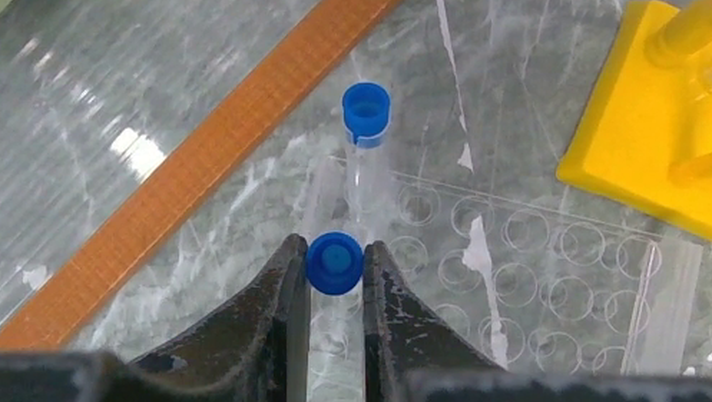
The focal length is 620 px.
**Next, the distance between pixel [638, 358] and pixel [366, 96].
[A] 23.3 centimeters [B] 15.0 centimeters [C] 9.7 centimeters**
[B] 15.0 centimeters

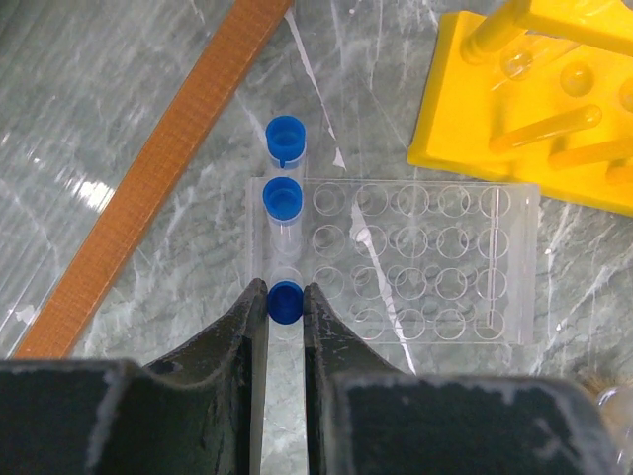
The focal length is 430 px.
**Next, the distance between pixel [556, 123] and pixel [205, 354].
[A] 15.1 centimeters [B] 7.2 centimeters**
[A] 15.1 centimeters

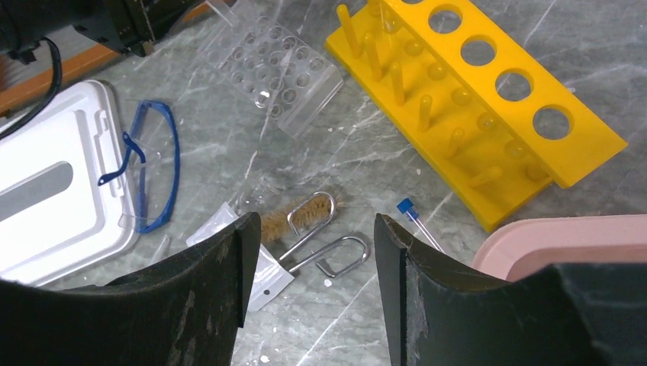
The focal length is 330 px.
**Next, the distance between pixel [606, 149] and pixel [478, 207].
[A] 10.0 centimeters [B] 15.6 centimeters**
[A] 10.0 centimeters

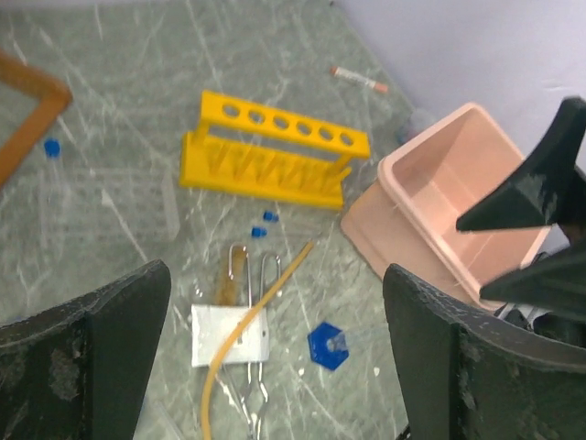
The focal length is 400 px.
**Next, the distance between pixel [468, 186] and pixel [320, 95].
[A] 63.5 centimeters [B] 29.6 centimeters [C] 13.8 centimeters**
[B] 29.6 centimeters

